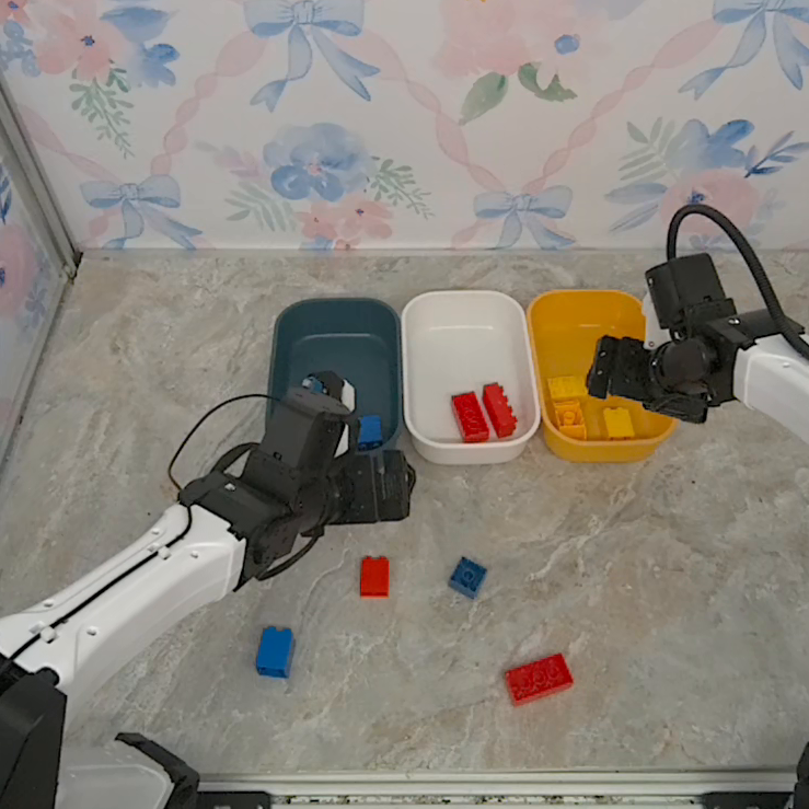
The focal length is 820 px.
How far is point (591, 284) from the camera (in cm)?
120.2
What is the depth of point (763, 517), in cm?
96.4
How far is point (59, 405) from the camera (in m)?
1.064
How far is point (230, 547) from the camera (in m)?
0.580
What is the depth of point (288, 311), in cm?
107.6
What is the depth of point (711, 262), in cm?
76.8
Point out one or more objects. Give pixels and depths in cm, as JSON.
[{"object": "yellow round lego piece", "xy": [567, 413], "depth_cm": 100.6}, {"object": "red lego brick", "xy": [505, 419], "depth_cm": 102.4}, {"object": "dark blue square lego", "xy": [467, 575], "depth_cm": 89.9}, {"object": "blue lego brick", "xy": [275, 645], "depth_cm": 85.3}, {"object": "red lego brick", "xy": [531, 682], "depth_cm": 83.2}, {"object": "small red lego brick", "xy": [376, 571], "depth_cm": 91.5}]
